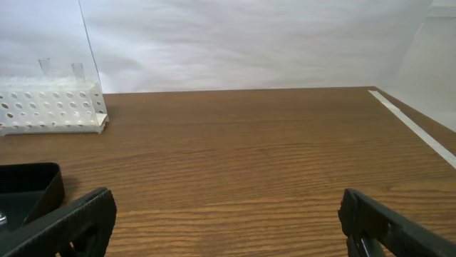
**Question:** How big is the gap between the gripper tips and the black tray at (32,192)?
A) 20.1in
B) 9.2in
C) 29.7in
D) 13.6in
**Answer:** D) 13.6in

